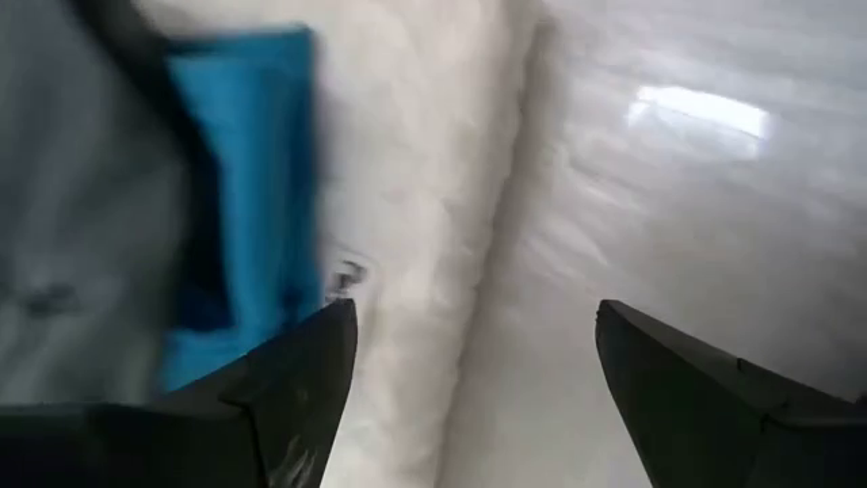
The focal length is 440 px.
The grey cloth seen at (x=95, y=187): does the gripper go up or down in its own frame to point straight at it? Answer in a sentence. To aim directly at the grey cloth seen at (x=95, y=187), the end effector must shift, in its own frame, up.
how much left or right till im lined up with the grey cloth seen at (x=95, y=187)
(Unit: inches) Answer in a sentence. With respect to the gripper tips, the lateral displacement of the grey cloth seen at (x=95, y=187) is 4.3 in to the left.
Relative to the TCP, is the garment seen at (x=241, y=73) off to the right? no
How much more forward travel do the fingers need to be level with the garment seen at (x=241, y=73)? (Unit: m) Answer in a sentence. The forward offset of the garment seen at (x=241, y=73) from the gripper's fingertips along the tool axis is 0.031 m.
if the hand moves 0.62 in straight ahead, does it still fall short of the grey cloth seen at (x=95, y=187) yes
